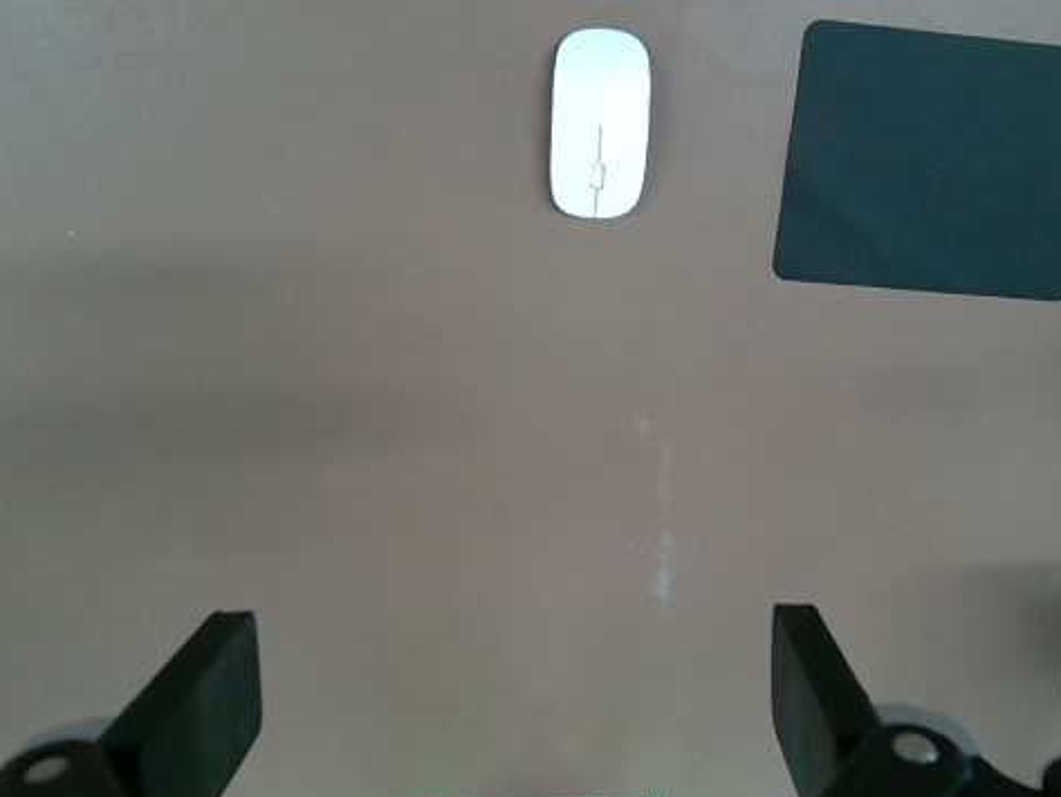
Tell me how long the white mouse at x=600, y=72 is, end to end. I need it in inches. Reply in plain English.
Along its longest axis, the white mouse at x=600, y=72 measures 4.4 inches.
